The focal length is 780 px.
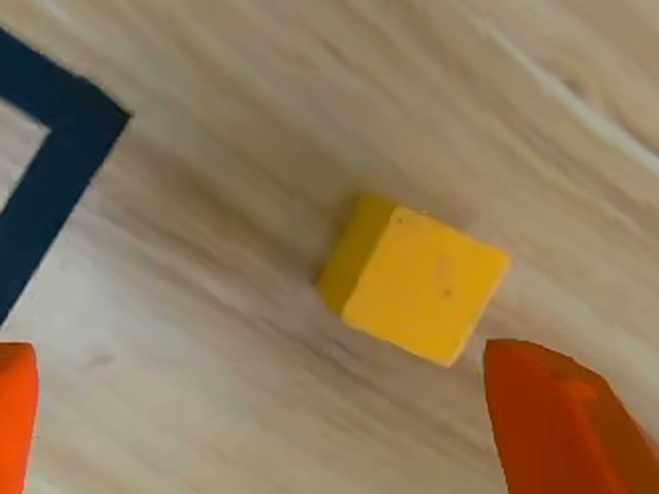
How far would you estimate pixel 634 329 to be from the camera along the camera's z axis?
0.30m

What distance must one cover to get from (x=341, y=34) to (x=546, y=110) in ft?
0.25

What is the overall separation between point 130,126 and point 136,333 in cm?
7.0

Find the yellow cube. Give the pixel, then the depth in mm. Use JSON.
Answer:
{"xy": [415, 275], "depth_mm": 240}

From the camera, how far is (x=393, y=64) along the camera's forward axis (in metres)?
0.27

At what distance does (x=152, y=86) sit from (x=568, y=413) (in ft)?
0.58

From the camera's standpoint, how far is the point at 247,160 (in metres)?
0.26

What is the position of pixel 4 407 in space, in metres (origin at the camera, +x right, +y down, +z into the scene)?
(-0.051, 0.025, 0.115)

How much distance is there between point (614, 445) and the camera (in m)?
0.11

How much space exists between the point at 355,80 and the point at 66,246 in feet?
0.36

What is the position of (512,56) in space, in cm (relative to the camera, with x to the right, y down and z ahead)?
(5.9, -6.2, 27.3)

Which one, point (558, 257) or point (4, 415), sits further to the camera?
point (558, 257)

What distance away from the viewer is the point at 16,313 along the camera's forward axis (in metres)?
0.26

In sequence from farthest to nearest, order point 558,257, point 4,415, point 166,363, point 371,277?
1. point 558,257
2. point 166,363
3. point 371,277
4. point 4,415

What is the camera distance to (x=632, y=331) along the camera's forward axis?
0.992 feet

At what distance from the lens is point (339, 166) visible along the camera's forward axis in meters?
0.27

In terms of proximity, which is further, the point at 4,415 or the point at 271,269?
the point at 271,269

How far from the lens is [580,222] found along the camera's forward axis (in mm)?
289
